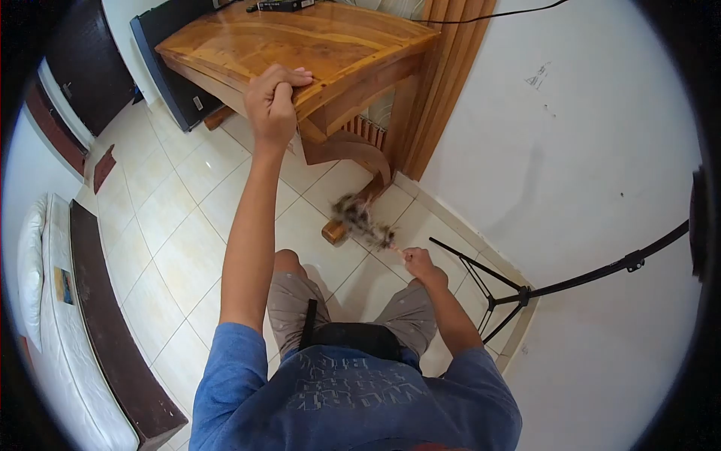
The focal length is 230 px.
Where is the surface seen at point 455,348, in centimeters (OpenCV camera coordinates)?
(22.0, 27.7, 42.5)

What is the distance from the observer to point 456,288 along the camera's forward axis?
36.36 inches

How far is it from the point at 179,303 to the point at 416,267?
1.03m

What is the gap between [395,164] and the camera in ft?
3.06

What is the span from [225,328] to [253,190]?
7.52 inches

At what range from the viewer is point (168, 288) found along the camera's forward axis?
798mm

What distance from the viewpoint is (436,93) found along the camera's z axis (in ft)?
1.86

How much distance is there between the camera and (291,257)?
27.79 inches

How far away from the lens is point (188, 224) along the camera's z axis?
92.2cm

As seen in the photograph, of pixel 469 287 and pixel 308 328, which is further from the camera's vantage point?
pixel 469 287

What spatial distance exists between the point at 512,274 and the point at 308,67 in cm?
110.8

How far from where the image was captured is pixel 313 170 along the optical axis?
104.3cm

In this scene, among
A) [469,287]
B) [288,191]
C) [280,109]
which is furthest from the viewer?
[288,191]

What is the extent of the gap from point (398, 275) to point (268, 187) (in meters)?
0.75

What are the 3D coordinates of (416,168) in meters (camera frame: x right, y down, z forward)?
(0.244, -0.224, 0.901)

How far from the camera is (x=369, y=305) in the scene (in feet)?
2.84

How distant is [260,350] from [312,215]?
0.76 metres

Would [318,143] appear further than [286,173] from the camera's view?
No

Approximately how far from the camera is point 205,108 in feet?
3.79

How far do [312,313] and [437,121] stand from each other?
68.6 centimetres

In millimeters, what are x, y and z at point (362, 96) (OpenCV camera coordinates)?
(11, -235, 381)

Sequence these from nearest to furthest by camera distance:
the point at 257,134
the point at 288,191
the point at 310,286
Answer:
the point at 257,134, the point at 310,286, the point at 288,191

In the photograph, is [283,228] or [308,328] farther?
[283,228]
